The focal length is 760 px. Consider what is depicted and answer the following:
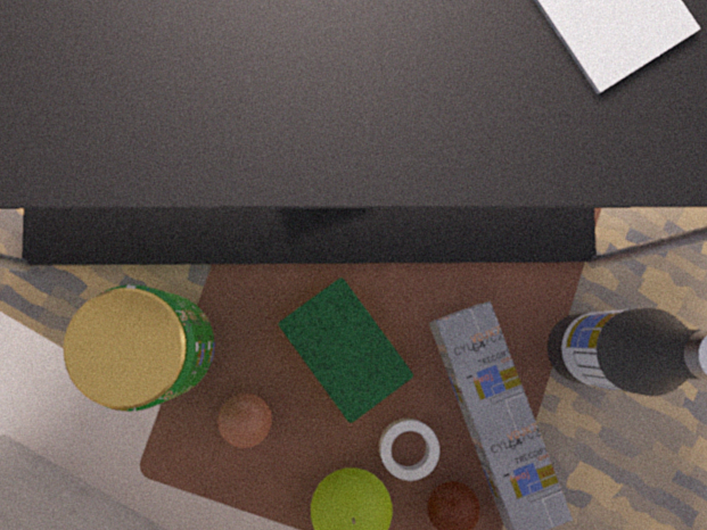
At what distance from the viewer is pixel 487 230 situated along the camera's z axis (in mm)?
652

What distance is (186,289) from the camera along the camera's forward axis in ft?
2.11

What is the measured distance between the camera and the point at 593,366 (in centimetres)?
54.8

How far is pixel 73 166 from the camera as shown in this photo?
0.35 m

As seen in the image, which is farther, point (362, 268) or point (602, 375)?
point (362, 268)

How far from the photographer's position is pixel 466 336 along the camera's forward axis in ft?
1.99

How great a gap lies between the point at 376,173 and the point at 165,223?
1.078 ft

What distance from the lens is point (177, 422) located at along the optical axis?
0.63 m

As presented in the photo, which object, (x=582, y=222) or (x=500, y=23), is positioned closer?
(x=500, y=23)

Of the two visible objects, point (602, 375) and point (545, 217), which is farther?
point (545, 217)

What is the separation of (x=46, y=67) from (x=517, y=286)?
430 mm

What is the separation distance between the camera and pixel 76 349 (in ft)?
1.66

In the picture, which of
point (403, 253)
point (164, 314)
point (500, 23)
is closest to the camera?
point (500, 23)

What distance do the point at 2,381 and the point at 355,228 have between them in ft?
3.44

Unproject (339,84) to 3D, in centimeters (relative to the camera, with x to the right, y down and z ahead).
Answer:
(-0.6, -8.6, 36.1)

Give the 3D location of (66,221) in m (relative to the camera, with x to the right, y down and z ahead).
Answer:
(-0.241, -0.037, 0.635)

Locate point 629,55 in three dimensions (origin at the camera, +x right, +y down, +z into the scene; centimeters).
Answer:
(13.3, -10.2, 36.5)

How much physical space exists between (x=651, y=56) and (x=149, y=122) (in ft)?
0.80

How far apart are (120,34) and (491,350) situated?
377 millimetres

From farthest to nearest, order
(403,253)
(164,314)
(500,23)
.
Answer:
(403,253)
(164,314)
(500,23)

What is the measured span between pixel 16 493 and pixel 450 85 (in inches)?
43.49

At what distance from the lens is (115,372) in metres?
0.51

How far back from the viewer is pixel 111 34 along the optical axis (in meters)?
0.36
